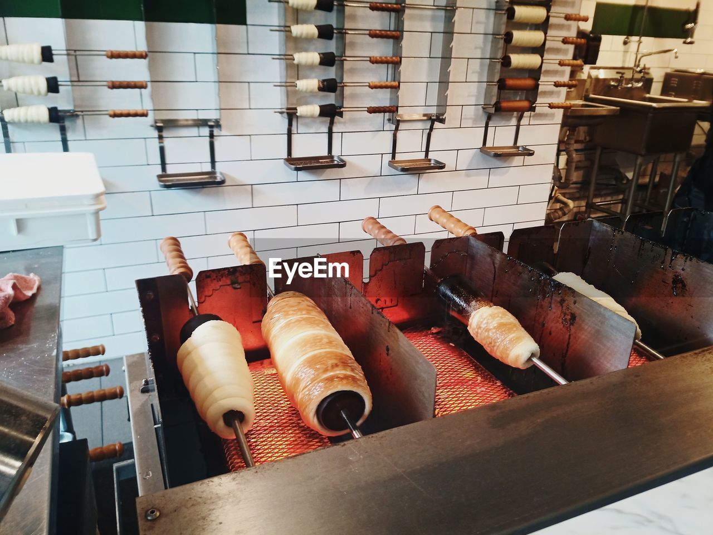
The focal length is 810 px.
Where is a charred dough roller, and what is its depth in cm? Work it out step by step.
Location: (477, 312)
Edge pixels: (367, 218), (565, 383)
Apparent size = √((565 − 367)² + (383 − 218)²) = 258 px
Physical size ≈ 43.7 cm
Depth = focal length × physical size / apparent size = 810 × 43.7 / 258 = 137.2 cm
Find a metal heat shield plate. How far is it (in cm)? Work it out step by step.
Location: (541, 310)
Edge pixels: (437, 241), (625, 365)
Apparent size = √((625 − 437)² + (365 − 241)²) = 225 px
Physical size ≈ 37.8 cm
Depth = focal length × physical size / apparent size = 810 × 37.8 / 225 = 136.1 cm
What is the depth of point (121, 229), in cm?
219.6
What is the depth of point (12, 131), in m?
1.985
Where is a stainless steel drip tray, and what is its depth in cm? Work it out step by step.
Location: (190, 179)
Edge pixels: (158, 180), (224, 178)
Apparent size = √((224 − 158)² + (180 − 178)²) = 66 px
Physical size ≈ 17.7 cm
Depth = focal length × physical size / apparent size = 810 × 17.7 / 66 = 217.2 cm
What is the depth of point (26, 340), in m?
1.193
